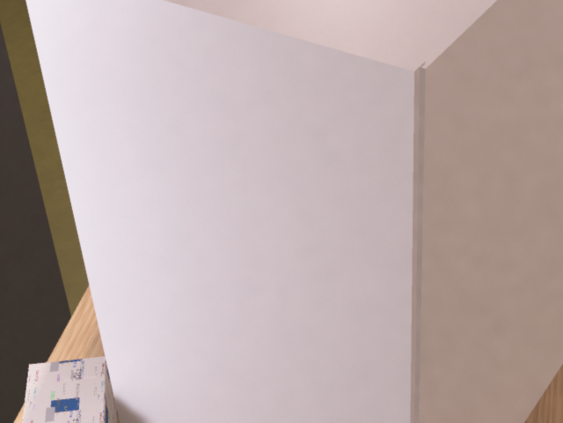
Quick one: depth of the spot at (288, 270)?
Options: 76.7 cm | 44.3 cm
76.7 cm
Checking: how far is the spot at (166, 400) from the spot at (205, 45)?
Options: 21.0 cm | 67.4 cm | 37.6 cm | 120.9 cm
37.6 cm
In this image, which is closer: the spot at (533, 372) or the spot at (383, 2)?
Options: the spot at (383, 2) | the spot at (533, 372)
the spot at (383, 2)
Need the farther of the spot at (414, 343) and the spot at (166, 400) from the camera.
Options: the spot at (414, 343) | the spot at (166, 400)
the spot at (166, 400)
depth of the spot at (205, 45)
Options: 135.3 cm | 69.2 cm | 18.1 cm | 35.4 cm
69.2 cm
